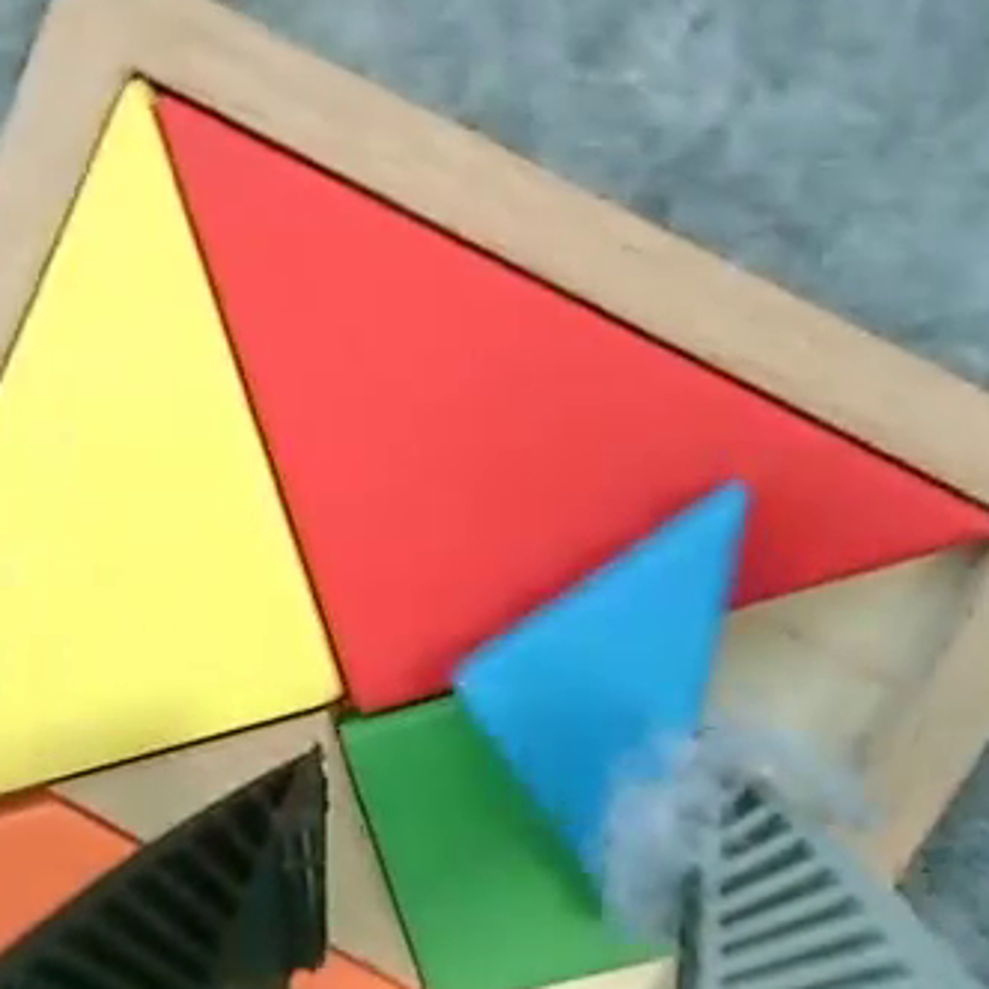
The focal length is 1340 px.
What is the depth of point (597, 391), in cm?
13.8
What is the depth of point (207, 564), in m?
0.149
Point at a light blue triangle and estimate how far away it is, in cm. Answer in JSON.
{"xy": [618, 662], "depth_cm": 13.4}
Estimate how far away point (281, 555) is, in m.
0.147
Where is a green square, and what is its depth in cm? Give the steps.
Location: (472, 874)
Endpoints: (450, 699), (550, 983)
Size in the image = √((550 - 450)² + (983 - 699)²) = 301 px
True size ≈ 3.5 cm
Distance from the camera = focal length × true size / size in the image = 1340 × 3.5 / 301 = 15.6 cm
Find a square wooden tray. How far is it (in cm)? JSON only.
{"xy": [618, 227], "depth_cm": 13.6}
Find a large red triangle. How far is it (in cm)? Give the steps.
Location: (516, 442)
Endpoints: (382, 707), (584, 305)
Size in the image = √((584 - 382)² + (707 - 305)²) = 450 px
True size ≈ 4.8 cm
Distance from the camera = focal length × true size / size in the image = 1340 × 4.8 / 450 = 14.3 cm
